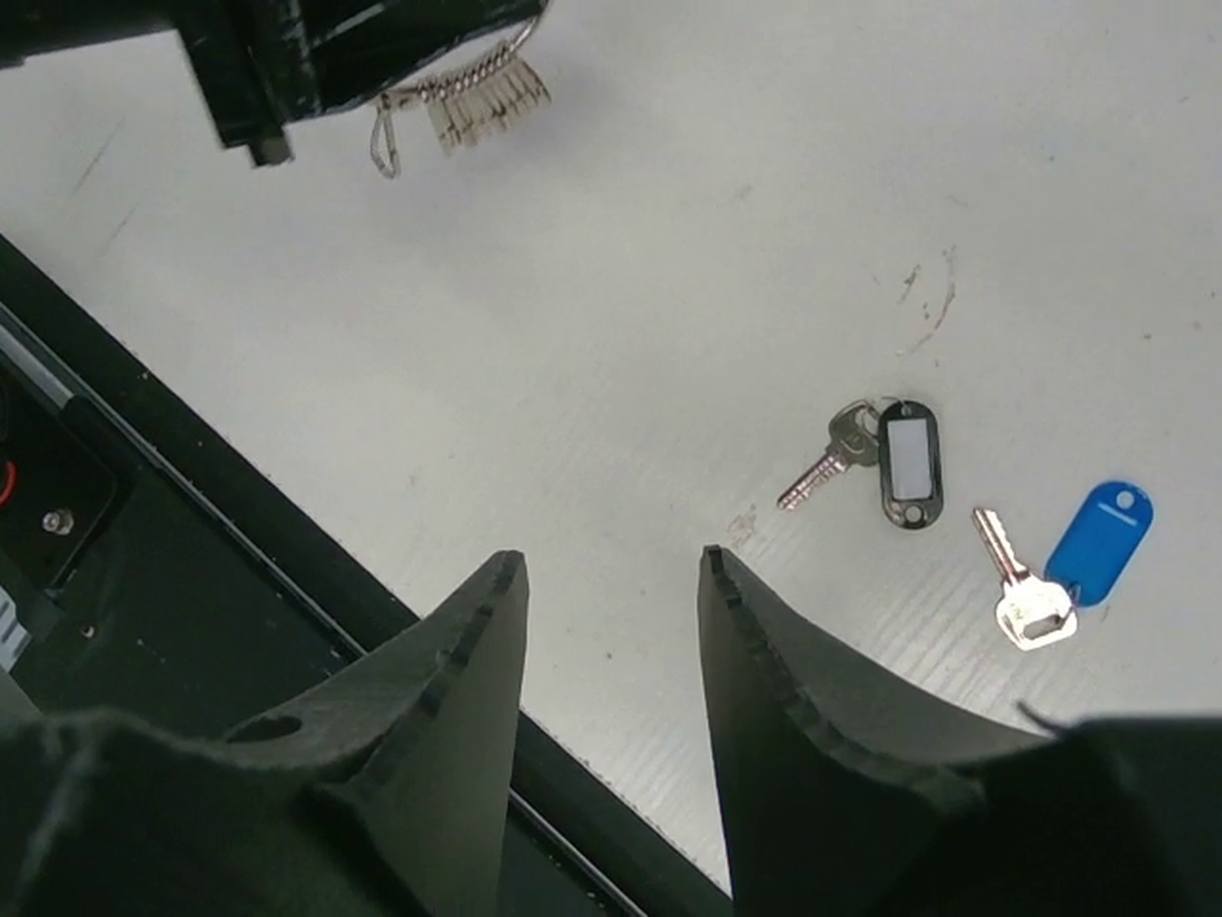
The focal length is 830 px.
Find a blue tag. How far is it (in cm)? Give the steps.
Position in the image: (1108, 530)
Opposite edges: (1069, 591), (1134, 487)
Apparent size = √((1134 − 1069)² + (591 − 487)²) = 123 px
Actual size ≈ 4.4 cm
Depth = focal length × actual size / apparent size = 830 × 4.4 / 123 = 29.7 cm
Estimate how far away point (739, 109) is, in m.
0.35
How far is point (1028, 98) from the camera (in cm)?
32.0
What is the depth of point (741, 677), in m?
0.10
